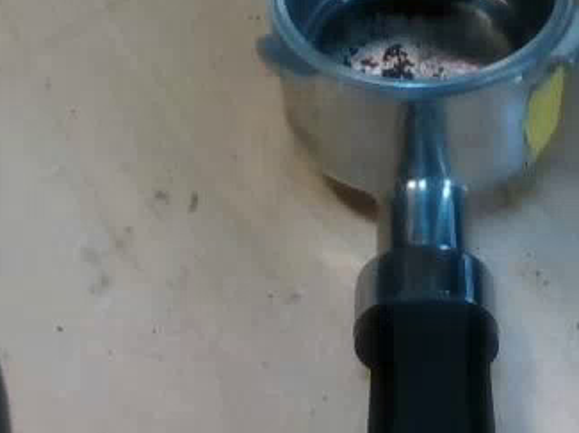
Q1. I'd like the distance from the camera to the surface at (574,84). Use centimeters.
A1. ~24.5 centimeters.

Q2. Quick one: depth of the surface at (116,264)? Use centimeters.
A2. ~22.5 centimeters.

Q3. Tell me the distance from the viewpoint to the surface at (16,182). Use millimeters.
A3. ~239 millimeters.

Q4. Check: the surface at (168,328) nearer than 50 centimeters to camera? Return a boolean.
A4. True

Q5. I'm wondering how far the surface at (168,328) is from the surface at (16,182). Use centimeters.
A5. ~5.1 centimeters.

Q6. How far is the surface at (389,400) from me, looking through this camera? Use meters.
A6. ~0.178 meters.

